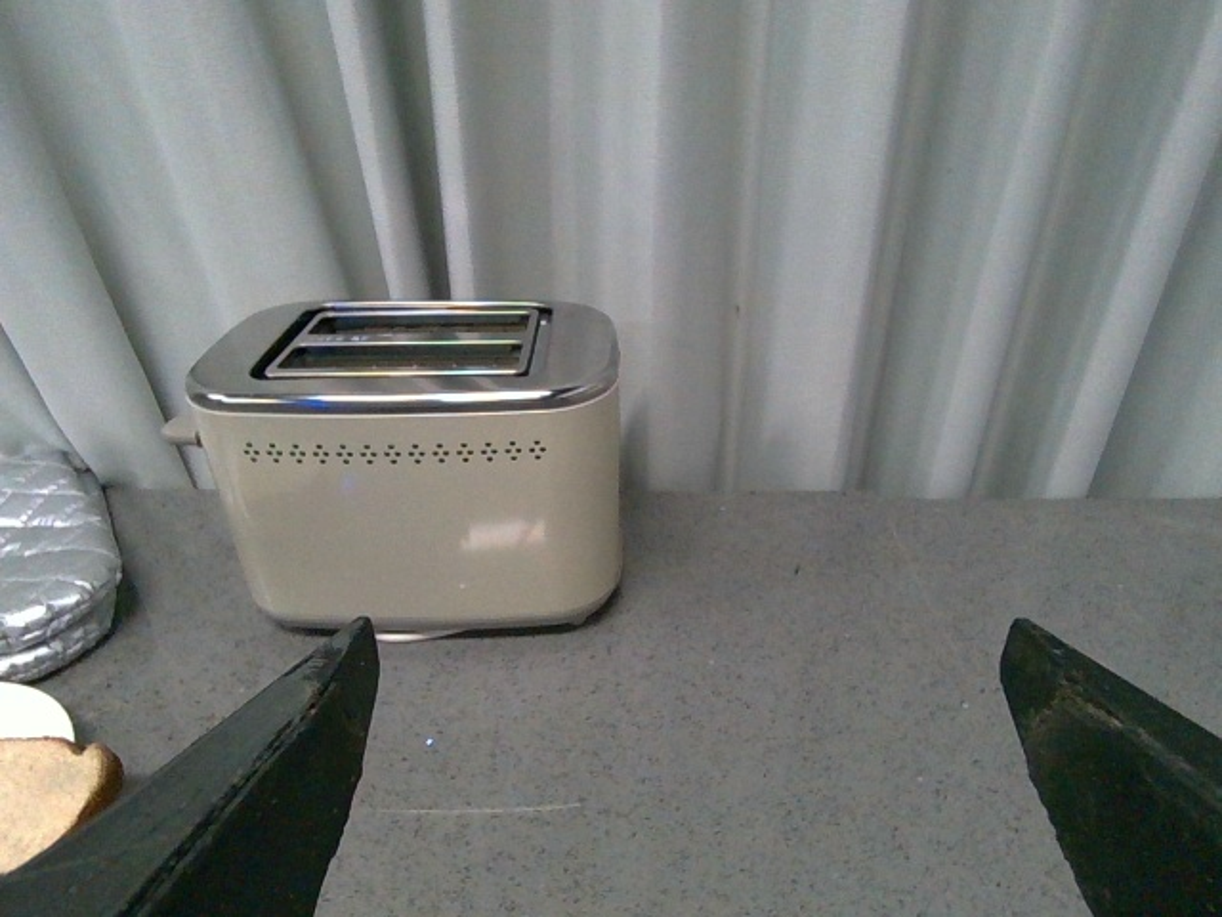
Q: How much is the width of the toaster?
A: Roughly 0.234 meters.
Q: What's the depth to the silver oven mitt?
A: Roughly 0.535 meters.
